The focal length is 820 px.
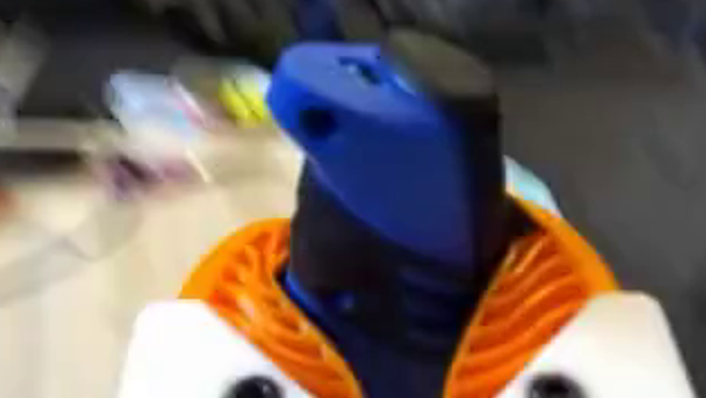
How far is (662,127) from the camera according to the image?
3330 mm

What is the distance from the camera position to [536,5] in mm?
3990

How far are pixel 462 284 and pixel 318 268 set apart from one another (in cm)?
2.7

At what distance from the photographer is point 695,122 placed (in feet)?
11.380

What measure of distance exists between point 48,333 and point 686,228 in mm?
2392

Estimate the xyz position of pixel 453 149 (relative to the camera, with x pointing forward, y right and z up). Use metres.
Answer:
(0.145, 0.018, 0.009)

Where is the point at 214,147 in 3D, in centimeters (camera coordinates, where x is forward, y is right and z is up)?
(97.8, -16.3, 6.2)

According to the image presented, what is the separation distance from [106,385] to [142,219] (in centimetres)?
22.3

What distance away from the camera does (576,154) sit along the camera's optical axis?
2919 millimetres

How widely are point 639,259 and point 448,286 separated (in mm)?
2424

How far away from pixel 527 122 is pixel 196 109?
87.08 inches

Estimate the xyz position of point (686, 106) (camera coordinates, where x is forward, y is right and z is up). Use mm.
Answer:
(3598, 1491, 412)

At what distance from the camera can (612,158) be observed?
2968 mm

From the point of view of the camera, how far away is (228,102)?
1067 mm

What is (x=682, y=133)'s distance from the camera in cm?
331.3

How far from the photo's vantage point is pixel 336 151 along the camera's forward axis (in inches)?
5.83

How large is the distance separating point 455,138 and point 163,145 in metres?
0.840

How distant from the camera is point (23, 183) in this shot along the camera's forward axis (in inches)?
32.45
